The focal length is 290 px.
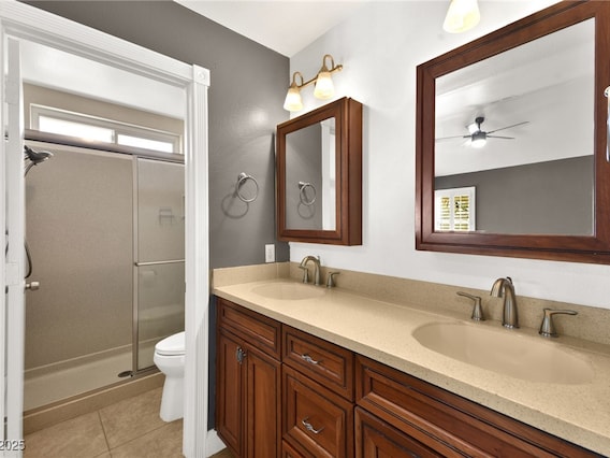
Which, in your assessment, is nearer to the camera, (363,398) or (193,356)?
(363,398)

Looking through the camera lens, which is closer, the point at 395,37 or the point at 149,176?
the point at 395,37

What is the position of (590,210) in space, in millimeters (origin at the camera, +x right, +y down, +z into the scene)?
(887, -58, 876)

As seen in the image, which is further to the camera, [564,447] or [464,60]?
[464,60]

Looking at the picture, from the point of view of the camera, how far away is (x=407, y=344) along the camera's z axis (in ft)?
2.90

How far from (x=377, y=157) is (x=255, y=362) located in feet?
3.98

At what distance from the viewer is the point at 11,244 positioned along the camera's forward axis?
1243mm

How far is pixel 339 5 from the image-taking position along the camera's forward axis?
5.25ft

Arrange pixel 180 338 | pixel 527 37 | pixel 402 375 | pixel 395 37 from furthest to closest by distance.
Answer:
pixel 180 338
pixel 395 37
pixel 527 37
pixel 402 375

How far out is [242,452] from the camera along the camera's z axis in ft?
4.70

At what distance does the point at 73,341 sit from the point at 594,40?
3.65 meters

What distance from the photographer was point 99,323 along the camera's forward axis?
8.56ft

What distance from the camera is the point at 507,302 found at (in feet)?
3.43

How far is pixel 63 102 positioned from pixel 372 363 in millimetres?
3325

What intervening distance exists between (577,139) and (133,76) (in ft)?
8.83

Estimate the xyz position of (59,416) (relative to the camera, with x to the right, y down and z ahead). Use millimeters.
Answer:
(-1637, 1253, 1926)

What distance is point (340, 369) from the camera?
98 cm

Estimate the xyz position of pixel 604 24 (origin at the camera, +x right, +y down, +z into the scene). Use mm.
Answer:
(901, -616, 849)

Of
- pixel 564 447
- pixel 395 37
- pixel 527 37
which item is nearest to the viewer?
pixel 564 447

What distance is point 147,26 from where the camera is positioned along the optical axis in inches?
59.6

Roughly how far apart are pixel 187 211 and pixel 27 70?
190 centimetres

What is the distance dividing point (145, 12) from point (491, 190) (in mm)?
1888

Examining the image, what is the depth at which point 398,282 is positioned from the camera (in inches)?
55.9
